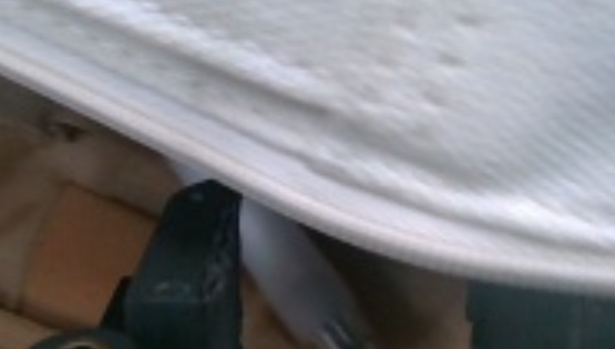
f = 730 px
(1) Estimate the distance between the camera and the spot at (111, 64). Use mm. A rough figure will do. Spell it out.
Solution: sixty-two millimetres
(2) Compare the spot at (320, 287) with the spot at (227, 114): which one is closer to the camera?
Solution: the spot at (227, 114)
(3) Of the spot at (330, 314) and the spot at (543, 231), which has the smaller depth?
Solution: the spot at (543, 231)
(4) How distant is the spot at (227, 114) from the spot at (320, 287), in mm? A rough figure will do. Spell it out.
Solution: forty-five millimetres
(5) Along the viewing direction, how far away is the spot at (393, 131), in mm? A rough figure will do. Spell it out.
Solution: sixty-two millimetres
